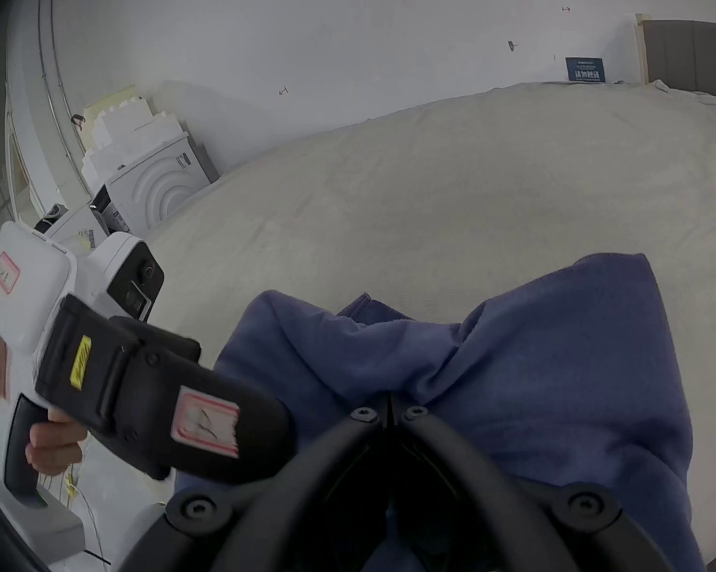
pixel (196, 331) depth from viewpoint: 23.9 cm
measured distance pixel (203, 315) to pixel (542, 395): 28.8 cm
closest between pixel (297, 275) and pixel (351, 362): pixel (351, 362)
